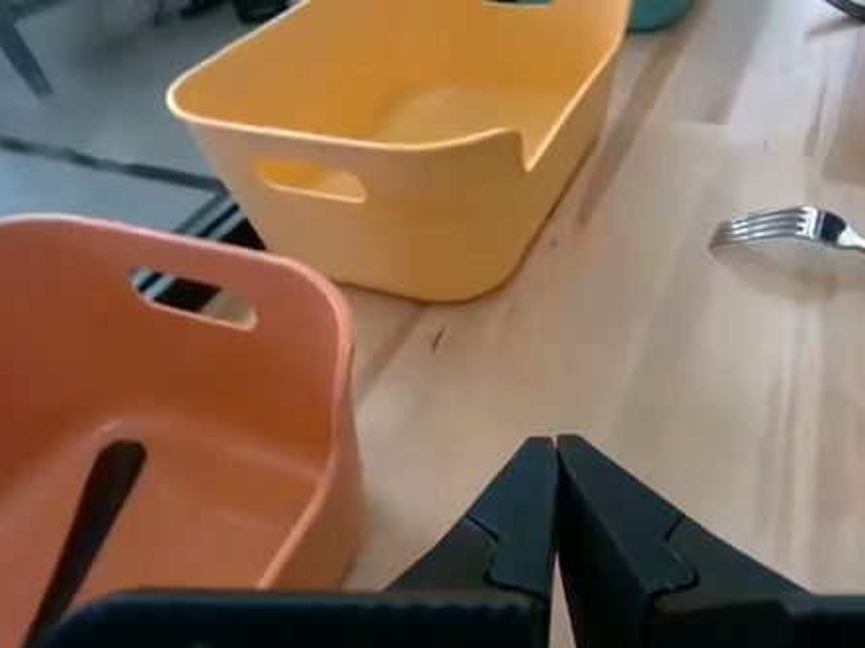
the fork seen at (817,225) in-plane TCP correction:
11.9 cm right; 1.8 cm up
the yellow bin seen at (395,116) distance (gripper tips):
30.9 cm
left/right shift for the orange bin seen at (36,364):
16.4 cm left
